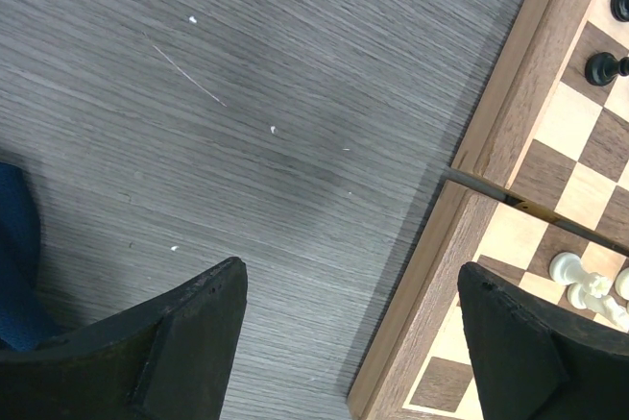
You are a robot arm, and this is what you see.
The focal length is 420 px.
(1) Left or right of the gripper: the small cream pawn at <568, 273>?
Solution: Right, I think.
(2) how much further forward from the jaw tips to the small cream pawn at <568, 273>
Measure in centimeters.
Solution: About 3.5 cm along the axis.
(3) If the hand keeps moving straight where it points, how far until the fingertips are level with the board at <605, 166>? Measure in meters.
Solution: 0.077 m.
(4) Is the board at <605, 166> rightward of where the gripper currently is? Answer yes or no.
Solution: Yes
